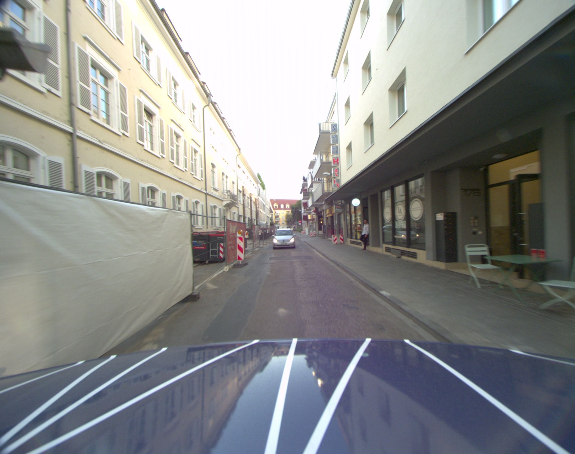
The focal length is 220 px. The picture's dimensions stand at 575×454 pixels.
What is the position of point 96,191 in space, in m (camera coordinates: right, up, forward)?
(-7.20, 1.34, 8.52)

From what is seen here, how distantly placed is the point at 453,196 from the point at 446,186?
1.44 ft

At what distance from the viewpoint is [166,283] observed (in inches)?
147

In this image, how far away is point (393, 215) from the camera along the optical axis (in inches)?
368

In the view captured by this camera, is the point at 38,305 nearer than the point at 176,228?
Yes

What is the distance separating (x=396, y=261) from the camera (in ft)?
29.3

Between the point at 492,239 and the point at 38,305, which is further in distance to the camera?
the point at 492,239

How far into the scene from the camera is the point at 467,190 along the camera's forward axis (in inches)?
245

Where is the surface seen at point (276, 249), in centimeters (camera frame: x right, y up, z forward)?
(-86, -182, 1730)

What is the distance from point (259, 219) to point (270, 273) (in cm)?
4710

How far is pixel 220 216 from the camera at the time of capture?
22.5 metres

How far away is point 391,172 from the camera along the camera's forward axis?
25.9 feet

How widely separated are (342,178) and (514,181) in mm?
11306

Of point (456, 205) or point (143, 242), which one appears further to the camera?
point (456, 205)

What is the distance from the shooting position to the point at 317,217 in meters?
35.6

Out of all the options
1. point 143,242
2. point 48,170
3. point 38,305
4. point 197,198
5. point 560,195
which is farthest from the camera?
point 197,198

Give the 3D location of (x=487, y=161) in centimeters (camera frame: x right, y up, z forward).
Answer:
(498, 162, 524)

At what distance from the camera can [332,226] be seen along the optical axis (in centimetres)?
2426

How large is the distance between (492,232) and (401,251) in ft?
10.1

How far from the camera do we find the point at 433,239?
6812 millimetres

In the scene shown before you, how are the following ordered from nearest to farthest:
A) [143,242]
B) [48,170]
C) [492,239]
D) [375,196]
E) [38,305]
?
[38,305]
[143,242]
[492,239]
[48,170]
[375,196]

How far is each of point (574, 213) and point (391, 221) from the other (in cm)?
621

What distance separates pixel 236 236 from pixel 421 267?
24.6 ft
